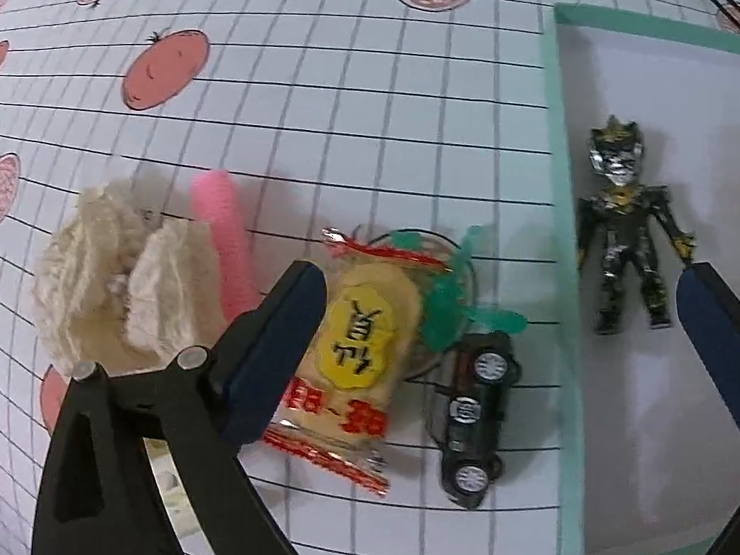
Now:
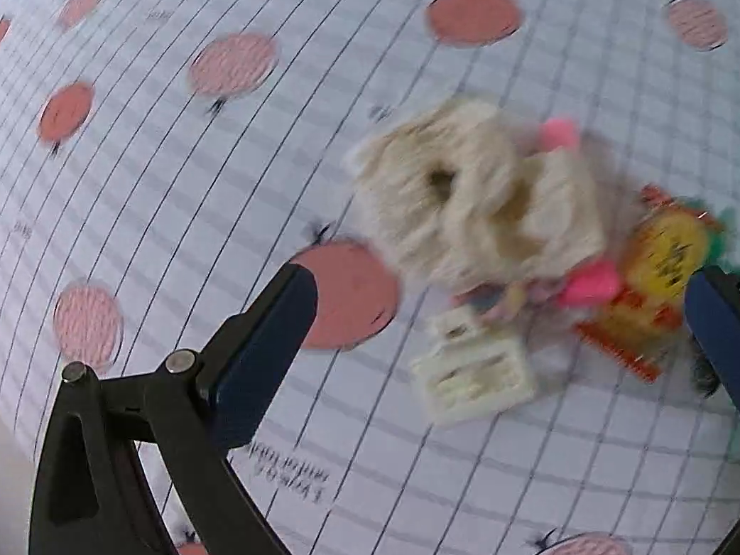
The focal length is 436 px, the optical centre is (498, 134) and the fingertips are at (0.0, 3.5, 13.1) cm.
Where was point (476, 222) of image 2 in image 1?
[65, 339]
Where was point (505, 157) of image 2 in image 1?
[86, 257]
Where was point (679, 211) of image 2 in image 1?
[376, 257]
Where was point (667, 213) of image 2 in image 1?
[355, 265]
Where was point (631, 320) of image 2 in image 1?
[314, 428]
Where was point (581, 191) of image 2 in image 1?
[171, 277]
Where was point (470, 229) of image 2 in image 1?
[65, 346]
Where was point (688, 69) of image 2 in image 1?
[415, 45]
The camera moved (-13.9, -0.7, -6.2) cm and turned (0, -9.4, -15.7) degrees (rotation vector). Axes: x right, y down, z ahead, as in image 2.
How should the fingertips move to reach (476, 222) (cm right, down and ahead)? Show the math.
In image 1: (65, 339)
Lens distortion: too large to triangulate
Depth by eye ≈ 17.8 cm
Right of the camera = (x - centre x) · depth / focal length = (476 - 498) · 17.8 / 436 = -0.9 cm
Down from the camera = (y - centre y) · depth / focal length = (222 - 134) · 17.8 / 436 = 3.6 cm
From the fingertips = (right, down, depth) - fingertips = (-0.9, 3.6, 17.8) - (0.0, 3.5, 13.1) = (-0.9, 0.1, 4.7) cm
Would the fingertips close on that exact spot? no
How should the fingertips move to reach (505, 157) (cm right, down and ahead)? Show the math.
In image 1: (86, 257)
Lens distortion: too large to triangulate
Depth by eye ≈ 19.0 cm
Right of the camera = (x - centre x) · depth / focal length = (505 - 498) · 19.0 / 436 = 0.3 cm
Down from the camera = (y - centre y) · depth / focal length = (157 - 134) · 19.0 / 436 = 1.0 cm
From the fingertips = (right, down, depth) - fingertips = (0.3, 1.0, 19.0) - (0.0, 3.5, 13.1) = (0.3, -2.5, 5.9) cm
Would the fingertips close on that exact spot? no
